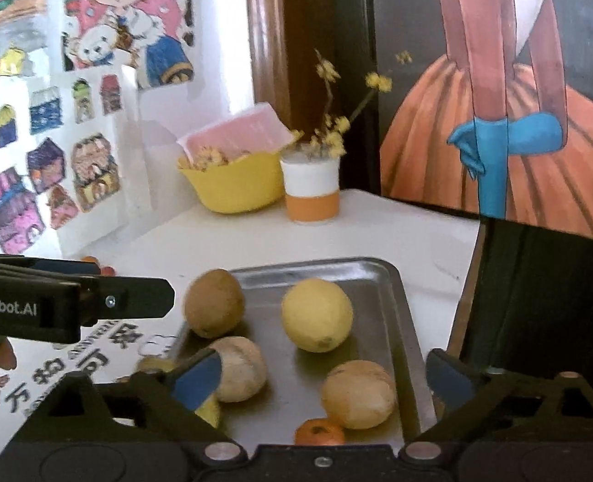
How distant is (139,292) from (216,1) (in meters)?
0.66

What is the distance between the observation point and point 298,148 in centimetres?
49.6

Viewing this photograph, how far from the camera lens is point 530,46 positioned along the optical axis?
47.8 cm

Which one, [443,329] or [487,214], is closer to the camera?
[443,329]

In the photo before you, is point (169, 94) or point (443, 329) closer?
point (443, 329)

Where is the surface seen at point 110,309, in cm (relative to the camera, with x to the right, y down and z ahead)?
(-8.0, 2.7, 12.9)

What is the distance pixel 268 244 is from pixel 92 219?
27.4 centimetres

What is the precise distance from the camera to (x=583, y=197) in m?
0.54

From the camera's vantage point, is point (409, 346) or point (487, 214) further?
point (487, 214)

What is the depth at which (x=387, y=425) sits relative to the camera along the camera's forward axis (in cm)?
19.4

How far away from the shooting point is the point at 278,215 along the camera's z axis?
54.6 centimetres

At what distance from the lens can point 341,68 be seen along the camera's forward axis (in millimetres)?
728

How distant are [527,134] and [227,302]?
0.66 metres

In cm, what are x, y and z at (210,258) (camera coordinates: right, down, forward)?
(-11.4, 2.2, 44.4)

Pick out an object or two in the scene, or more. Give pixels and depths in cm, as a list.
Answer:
- brown fruit (213,303): 28.6 cm
- small orange fruit (320,433): 17.5 cm
- tray (405,321): 26.2 cm

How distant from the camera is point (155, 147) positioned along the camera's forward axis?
541 mm

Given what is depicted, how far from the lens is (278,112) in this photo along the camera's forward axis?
611 mm

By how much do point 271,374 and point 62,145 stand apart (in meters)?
0.41
